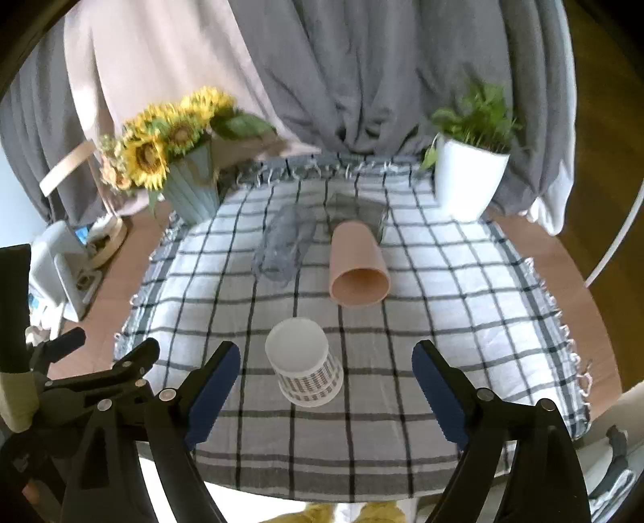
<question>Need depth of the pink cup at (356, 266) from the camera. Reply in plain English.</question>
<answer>The distance between the lens and the pink cup at (356, 266) is 26.9 centimeters.</answer>
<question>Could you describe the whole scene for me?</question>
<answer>A round wooden table is covered with a fringed checked cloth, on which a white patterned cup and a pinkish cup sit near some crumpled see-through plastic. A vase of yellow sunflowers and a leafy plant in a white pot stand towards the back, in front of grey and pale curtains. Dark gripper arms reach in from the lower left and lower right.</answer>
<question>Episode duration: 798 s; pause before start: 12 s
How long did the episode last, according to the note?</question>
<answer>798 seconds</answer>
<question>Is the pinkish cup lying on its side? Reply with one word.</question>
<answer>Yes</answer>
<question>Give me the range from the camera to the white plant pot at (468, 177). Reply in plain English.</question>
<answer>In this image, the depth of the white plant pot at (468, 177) is roughly 34.3 centimeters.</answer>
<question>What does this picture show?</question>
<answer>Two robot grippers reach over a round wooden table with a checked cloth, two cups, some crumpled plastic and potted greenery and flowers on it.</answer>
